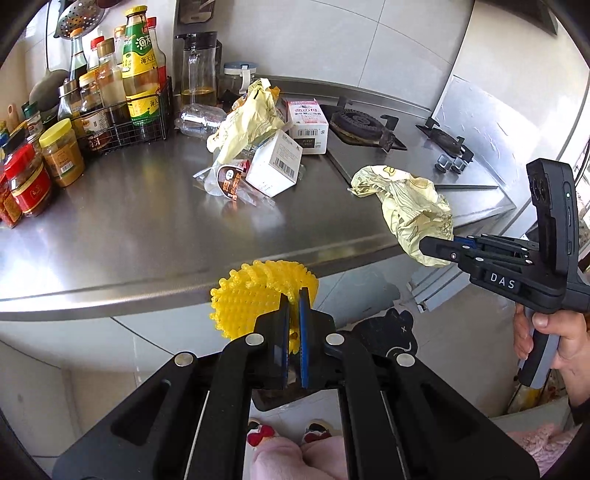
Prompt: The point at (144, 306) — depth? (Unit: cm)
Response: 19.0 cm

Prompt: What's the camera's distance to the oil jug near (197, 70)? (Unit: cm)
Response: 31.2 cm

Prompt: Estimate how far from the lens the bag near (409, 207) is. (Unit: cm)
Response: 15.7 cm

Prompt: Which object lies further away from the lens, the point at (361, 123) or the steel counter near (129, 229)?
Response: The point at (361, 123)

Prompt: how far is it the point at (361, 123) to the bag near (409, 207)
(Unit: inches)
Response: 16.0 in

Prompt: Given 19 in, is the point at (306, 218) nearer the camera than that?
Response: Yes

